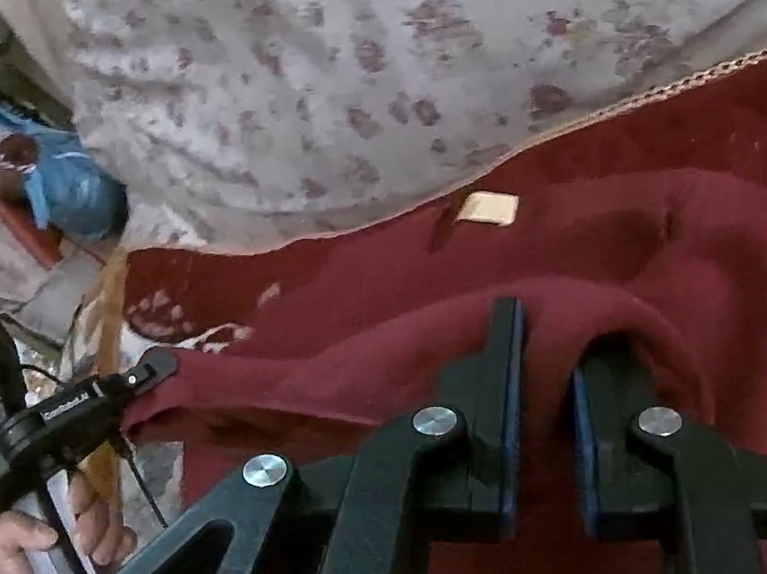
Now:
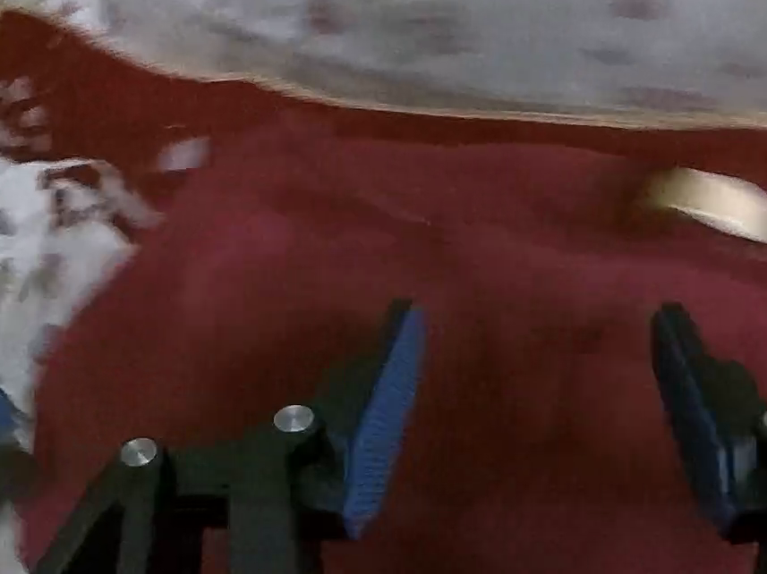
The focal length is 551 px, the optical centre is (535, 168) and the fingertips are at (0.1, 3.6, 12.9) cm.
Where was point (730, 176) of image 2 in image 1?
[490, 188]
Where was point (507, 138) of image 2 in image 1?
[413, 215]
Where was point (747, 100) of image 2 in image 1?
[518, 135]
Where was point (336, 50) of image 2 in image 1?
[328, 203]
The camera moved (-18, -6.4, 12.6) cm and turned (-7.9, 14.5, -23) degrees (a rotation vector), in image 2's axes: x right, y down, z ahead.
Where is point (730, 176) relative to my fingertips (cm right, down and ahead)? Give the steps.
Match in image 1: (490, 188)
Lens distortion: small
With the camera's turn undone = (490, 188) rotated by (7.9, -14.5, 23) degrees = (357, 63)
Parallax in x = 357 - 730 = -373 px
Pixels from centre = 357 - 535 = -178 px
Depth = (focal length * move right - pixels from centre * move ahead) / parallax = (551 * (-18) - (-178) * 12.6) / (-373) = (-9918 - (-2242.8)) / (-373) = -7675.2 / (-373) = 20.6 cm
Right of the camera ≈ 7.6 cm
Down from the camera ≈ 0.3 cm
From the fingertips = (right, down, depth) - fingertips = (7.6, 0.3, 20.6) - (0.1, 3.6, 12.9) = (7.5, -3.3, 7.7) cm
Would closing now pinch that exact spot? no
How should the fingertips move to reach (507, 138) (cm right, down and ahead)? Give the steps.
Match in image 1: (413, 215)
Lens distortion: small
With the camera's turn undone = (413, 215) rotated by (7.9, -14.5, 23) degrees = (263, 55)
Parallax in x = 263 - 507 = -244 px
Pixels from centre = 263 - 535 = -272 px
Depth = (focal length * move right - pixels from centre * move ahead) / parallax = (551 * (-18) - (-272) * 12.6) / (-244) = (-9918 - (-3427.2)) / (-244) = -6490.8 / (-244) = 26.6 cm
Right of the camera = (x - centre x) * depth / focal length = (507 - 535) * 26.6 / 551 = -1.4 cm
Down from the camera = (y - centre y) * depth / focal length = (138 - 168) * 26.6 / 551 = -1.4 cm
From the fingertips = (right, down, depth) - fingertips = (-1.4, -1.4, 26.6) - (0.1, 3.6, 12.9) = (-1.5, -5.0, 13.7) cm
Would closing now pinch that exact spot? no
